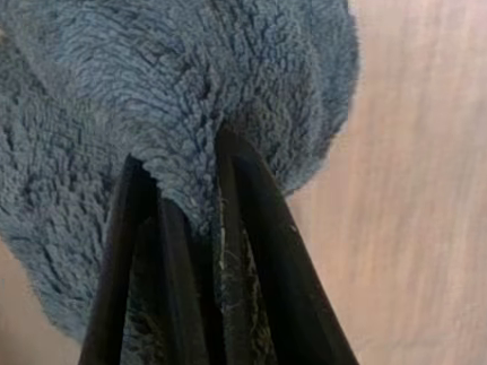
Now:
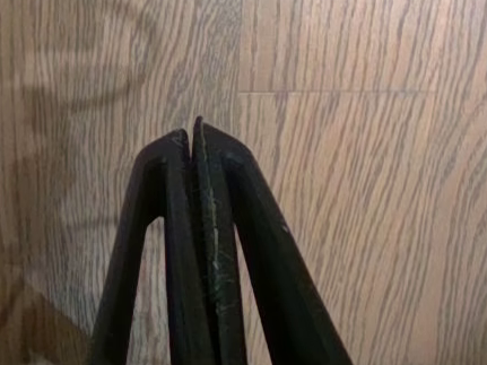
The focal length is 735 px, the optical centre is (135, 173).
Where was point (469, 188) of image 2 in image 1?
out of view
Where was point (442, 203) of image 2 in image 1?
out of view
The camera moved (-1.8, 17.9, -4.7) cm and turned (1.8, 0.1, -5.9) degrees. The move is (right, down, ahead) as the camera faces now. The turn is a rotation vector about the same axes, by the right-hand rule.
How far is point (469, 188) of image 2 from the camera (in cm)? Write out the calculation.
Match in image 1: out of view, so can't triangulate
Depth ≈ 48.7 cm
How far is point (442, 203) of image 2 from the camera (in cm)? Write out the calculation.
Match in image 1: out of view, so can't triangulate
Depth ≈ 49.3 cm
